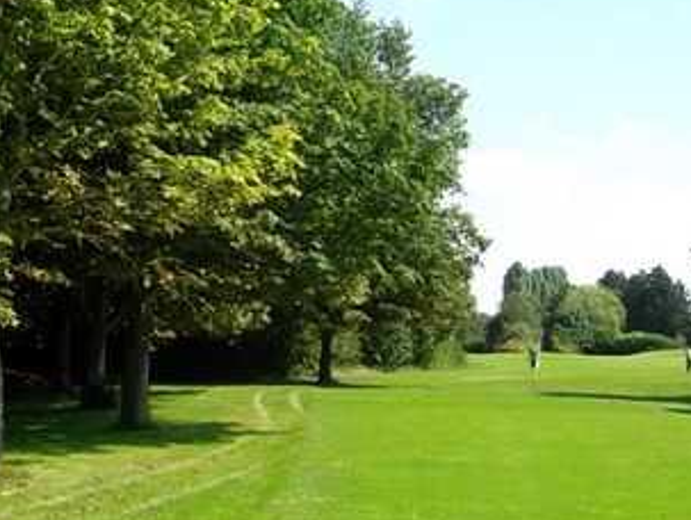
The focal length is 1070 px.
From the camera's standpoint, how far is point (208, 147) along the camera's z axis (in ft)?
70.7

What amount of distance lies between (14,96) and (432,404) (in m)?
19.4

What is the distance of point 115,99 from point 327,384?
113 ft

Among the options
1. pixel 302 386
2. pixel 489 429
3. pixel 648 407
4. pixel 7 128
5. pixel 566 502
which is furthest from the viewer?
pixel 302 386

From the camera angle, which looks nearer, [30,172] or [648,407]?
[30,172]

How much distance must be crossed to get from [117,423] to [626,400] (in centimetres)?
2255

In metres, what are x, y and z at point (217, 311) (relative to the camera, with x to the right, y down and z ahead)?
(-3.25, 1.30, 26.96)

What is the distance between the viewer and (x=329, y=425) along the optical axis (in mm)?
26144

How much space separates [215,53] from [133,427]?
32.7 feet

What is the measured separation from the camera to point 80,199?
19057 millimetres

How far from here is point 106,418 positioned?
28430 mm

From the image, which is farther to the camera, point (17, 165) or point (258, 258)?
point (258, 258)

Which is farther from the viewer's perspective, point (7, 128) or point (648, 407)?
point (648, 407)

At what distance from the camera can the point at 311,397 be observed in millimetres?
37812

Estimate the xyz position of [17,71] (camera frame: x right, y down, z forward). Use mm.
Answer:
(-5186, -2968, 16688)

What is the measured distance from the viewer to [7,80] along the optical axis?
55.5 ft

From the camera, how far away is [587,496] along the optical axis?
51.4 ft

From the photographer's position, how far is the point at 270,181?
2388 cm

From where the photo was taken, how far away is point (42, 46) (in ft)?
55.1

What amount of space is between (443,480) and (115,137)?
807 cm

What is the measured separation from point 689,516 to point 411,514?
12.0 ft

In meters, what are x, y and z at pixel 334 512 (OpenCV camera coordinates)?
(-0.16, 3.32, 14.05)

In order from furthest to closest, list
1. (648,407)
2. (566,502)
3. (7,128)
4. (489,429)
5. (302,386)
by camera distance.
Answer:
(302,386) → (648,407) → (489,429) → (7,128) → (566,502)
